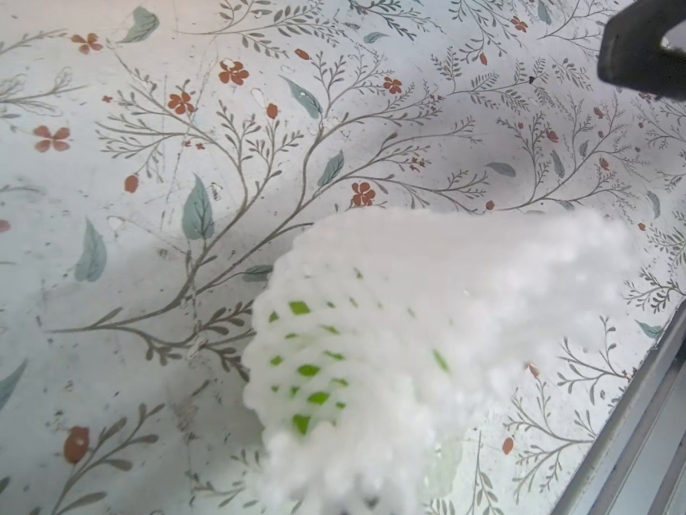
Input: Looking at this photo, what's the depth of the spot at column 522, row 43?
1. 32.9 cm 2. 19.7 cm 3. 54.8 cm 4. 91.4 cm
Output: 1. 32.9 cm
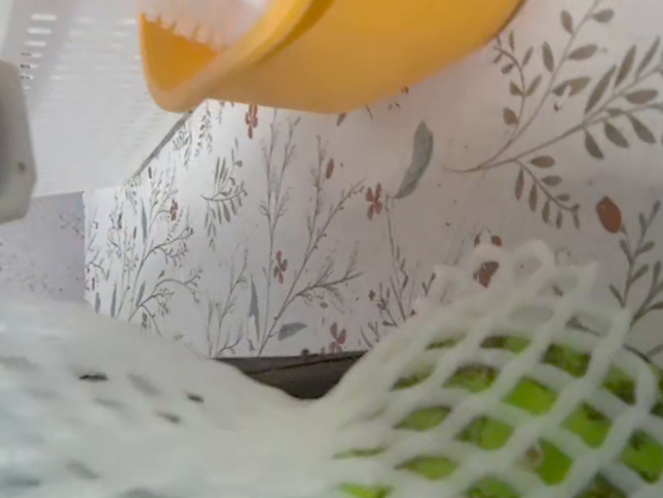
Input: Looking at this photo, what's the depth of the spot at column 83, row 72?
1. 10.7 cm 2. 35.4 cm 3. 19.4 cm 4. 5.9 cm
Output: 2. 35.4 cm
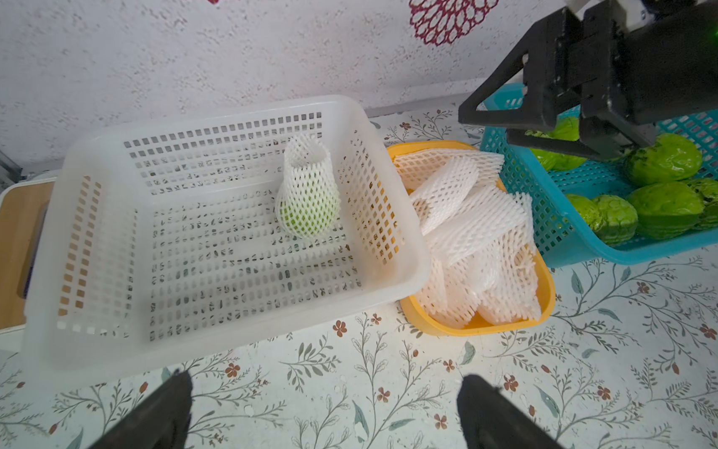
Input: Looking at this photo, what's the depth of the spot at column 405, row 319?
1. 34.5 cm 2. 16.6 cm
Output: 1. 34.5 cm
